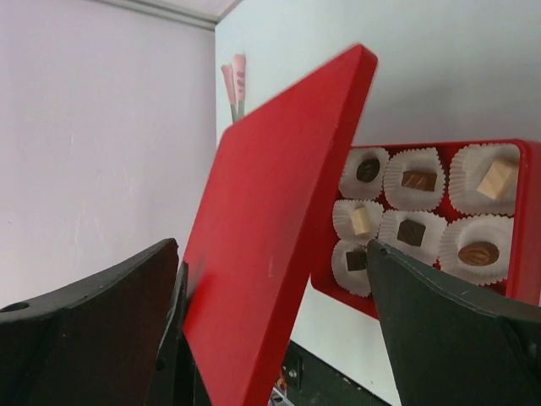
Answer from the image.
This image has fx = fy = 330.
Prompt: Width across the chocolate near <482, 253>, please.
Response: 0.9 inches

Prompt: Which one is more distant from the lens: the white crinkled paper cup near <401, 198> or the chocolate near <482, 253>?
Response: the white crinkled paper cup

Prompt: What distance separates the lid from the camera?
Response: 7.2 inches

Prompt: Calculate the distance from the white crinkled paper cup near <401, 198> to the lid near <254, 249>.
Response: 10.5 inches

